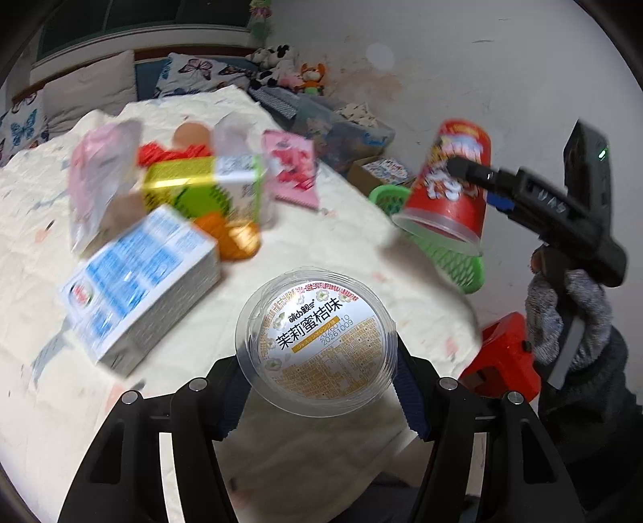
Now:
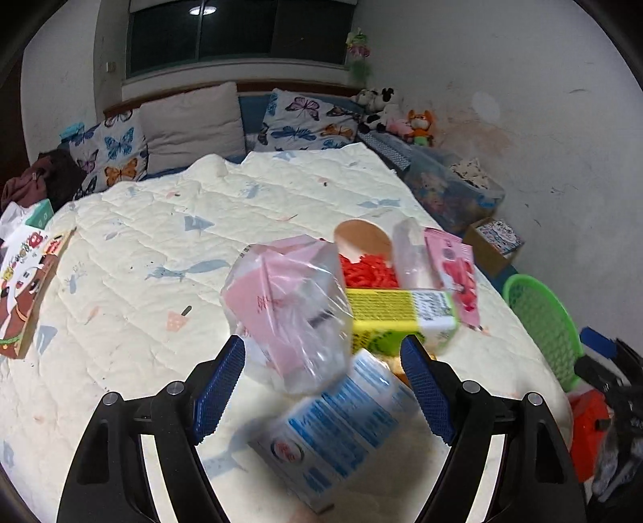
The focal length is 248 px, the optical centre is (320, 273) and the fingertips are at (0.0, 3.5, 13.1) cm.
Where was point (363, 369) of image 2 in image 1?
[158, 218]
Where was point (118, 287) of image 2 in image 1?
[7, 229]
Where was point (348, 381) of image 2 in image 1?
[143, 227]
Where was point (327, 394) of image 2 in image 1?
[123, 240]
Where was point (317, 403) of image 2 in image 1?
[113, 248]
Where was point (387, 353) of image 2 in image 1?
[193, 214]
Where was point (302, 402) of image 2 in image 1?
[102, 249]
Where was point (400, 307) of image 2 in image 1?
[201, 167]
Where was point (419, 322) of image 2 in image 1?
[216, 176]
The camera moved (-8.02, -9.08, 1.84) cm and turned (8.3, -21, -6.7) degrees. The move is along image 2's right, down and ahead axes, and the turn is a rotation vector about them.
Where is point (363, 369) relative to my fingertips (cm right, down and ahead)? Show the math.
Same point in image 1: (158, 218)
Lens distortion: too large to triangulate
Depth by eye: about 16.0 cm
Right of the camera: about 3.0 cm
Down from the camera: about 6.6 cm
From the fingertips = (right, down, depth) - fingertips = (3.0, 6.6, 16.0) - (0.0, 3.5, 13.1) = (3.0, 3.1, 2.9) cm
Would closing now pinch that exact spot? no
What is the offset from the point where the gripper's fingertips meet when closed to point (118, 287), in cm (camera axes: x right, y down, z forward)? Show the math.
Same point in image 1: (7, 229)
Lens distortion: too large to triangulate
Depth by eye: about 22.0 cm
Right of the camera: about -24.0 cm
Down from the camera: about 1.7 cm
From the fingertips = (right, down, depth) - fingertips = (-24.0, 1.7, 22.0) - (0.0, 3.5, 13.1) = (-24.0, -1.8, 8.9) cm
Would closing now pinch that exact spot? no
